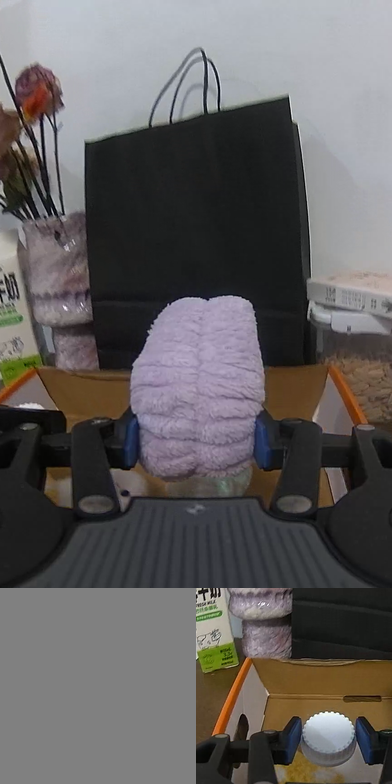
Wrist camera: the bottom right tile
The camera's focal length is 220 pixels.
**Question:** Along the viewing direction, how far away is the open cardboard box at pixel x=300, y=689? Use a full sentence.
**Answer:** The z-distance from the camera to the open cardboard box at pixel x=300, y=689 is 32.7 centimetres.

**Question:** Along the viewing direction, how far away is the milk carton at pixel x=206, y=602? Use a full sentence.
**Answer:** The z-distance from the camera to the milk carton at pixel x=206, y=602 is 32.8 centimetres.

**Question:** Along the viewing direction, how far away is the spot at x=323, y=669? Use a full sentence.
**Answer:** The z-distance from the camera to the spot at x=323, y=669 is 30.0 centimetres.

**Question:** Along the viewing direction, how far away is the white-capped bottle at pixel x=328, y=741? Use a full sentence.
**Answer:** The z-distance from the camera to the white-capped bottle at pixel x=328, y=741 is 12.8 centimetres.

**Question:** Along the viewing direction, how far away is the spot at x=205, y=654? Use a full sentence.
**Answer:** The z-distance from the camera to the spot at x=205, y=654 is 38.1 centimetres.

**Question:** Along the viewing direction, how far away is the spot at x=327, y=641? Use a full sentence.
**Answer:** The z-distance from the camera to the spot at x=327, y=641 is 33.9 centimetres.

